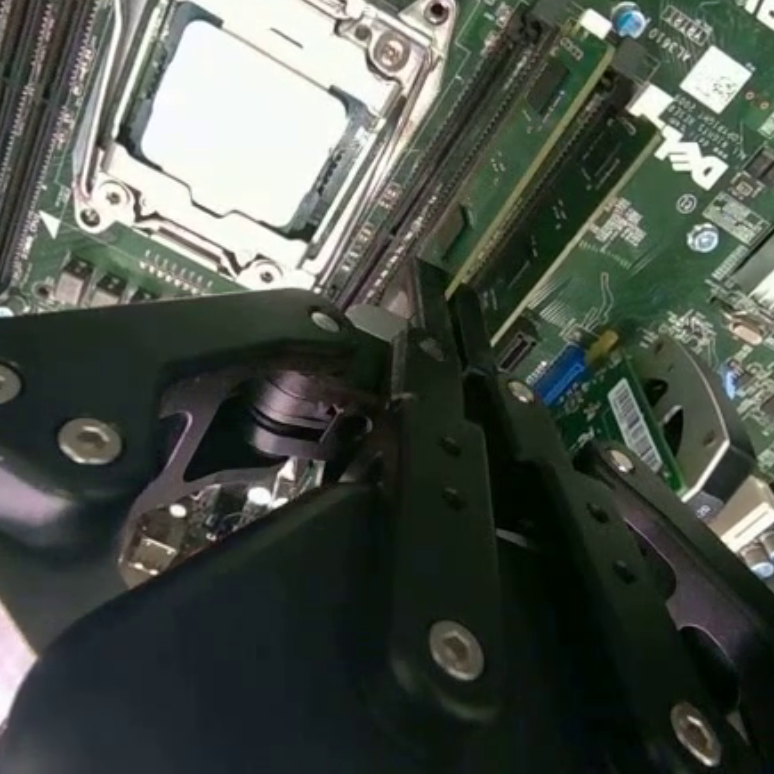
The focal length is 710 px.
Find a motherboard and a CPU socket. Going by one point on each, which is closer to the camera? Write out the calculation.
Motherboard: at (655, 132), depth: about 14.8 cm
CPU socket: at (260, 102), depth: about 17.2 cm
Comparison: 14.8 < 17.2
Closer: motherboard
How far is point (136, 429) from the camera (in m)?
0.075
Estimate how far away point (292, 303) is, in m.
0.116
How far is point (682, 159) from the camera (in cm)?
18.1
